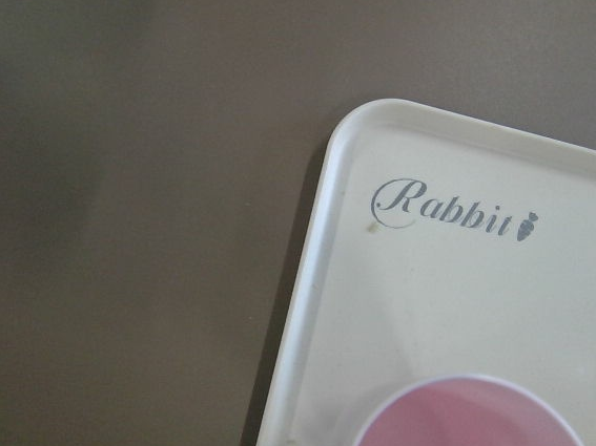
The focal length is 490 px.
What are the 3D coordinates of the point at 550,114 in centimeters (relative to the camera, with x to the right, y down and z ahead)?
(13.8, -5.9, 26.7)

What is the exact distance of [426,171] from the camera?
25.4 centimetres

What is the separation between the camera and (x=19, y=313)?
8.97 inches

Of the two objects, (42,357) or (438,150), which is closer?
(42,357)

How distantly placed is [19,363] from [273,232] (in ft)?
0.433

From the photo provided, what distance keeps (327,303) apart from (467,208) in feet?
0.290

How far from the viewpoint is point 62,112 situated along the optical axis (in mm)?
243

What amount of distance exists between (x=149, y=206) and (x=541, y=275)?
0.663ft

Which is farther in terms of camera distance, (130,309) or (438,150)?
(438,150)

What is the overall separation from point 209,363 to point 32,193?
0.388 feet

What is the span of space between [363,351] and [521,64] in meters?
0.179

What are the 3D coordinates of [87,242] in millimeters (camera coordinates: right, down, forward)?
(-101, 10, 235)

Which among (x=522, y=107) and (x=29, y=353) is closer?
(x=29, y=353)

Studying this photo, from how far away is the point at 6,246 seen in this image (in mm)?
232

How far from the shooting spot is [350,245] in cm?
24.6

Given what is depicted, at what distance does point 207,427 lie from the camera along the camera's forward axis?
8.96 inches

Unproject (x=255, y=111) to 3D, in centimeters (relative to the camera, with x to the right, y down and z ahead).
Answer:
(-2.2, -5.7, 25.2)

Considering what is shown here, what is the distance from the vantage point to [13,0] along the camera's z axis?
24.9 cm

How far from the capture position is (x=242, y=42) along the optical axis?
0.843 ft

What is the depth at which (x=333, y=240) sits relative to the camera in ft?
0.804

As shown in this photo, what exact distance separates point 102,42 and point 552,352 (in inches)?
10.93

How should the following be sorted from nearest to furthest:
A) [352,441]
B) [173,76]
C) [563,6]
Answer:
1. [352,441]
2. [173,76]
3. [563,6]

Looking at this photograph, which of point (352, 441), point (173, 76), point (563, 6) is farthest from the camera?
point (563, 6)
